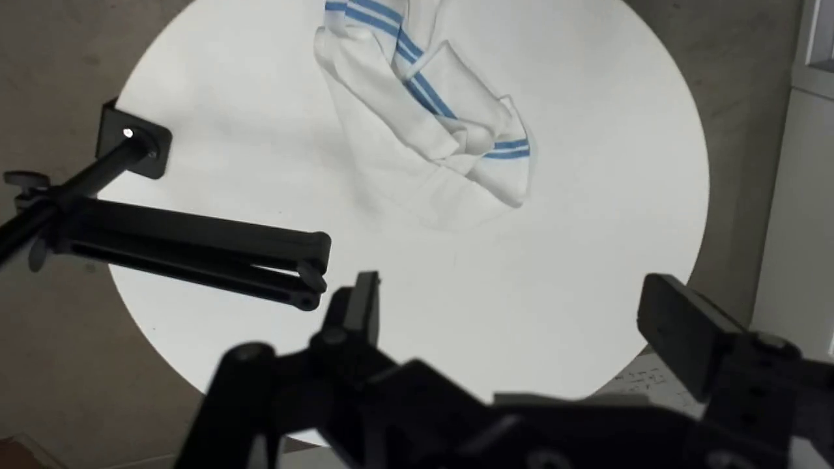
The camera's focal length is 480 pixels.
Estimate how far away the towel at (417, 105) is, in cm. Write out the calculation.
Actual size ≈ 18.3 cm
Edge pixels: (345, 132), (485, 81)
Size in the image = √((485 - 345)² + (132 - 81)²) = 149 px
Distance from the camera = focal length · actual size / size in the image = 480 · 18.3 / 149 = 59.0 cm
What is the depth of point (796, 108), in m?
1.27
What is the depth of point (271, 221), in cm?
70.0
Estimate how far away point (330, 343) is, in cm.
11.3
